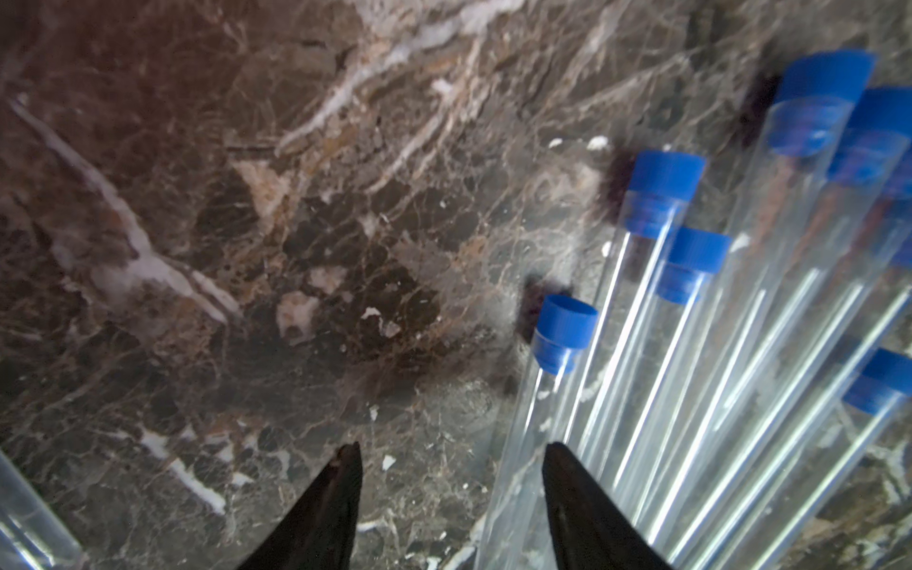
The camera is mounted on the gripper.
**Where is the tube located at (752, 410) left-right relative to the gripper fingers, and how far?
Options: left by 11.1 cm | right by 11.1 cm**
right by 11.1 cm

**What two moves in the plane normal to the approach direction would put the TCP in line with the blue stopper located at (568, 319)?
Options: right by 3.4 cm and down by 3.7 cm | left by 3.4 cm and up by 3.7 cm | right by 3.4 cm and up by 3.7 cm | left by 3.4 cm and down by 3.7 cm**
right by 3.4 cm and up by 3.7 cm

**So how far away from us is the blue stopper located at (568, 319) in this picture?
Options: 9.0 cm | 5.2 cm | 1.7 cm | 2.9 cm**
9.0 cm

